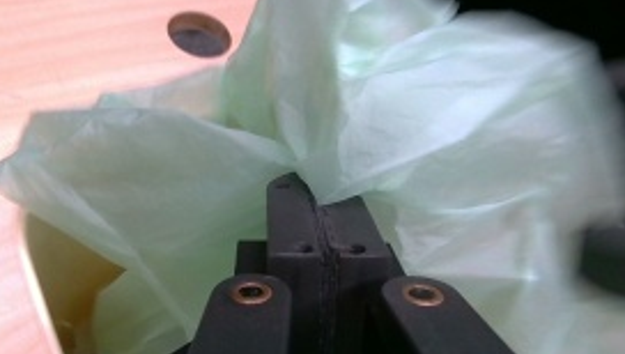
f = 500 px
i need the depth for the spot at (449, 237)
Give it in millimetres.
134 millimetres
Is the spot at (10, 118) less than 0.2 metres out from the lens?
nope
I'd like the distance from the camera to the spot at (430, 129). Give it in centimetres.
12.6 centimetres
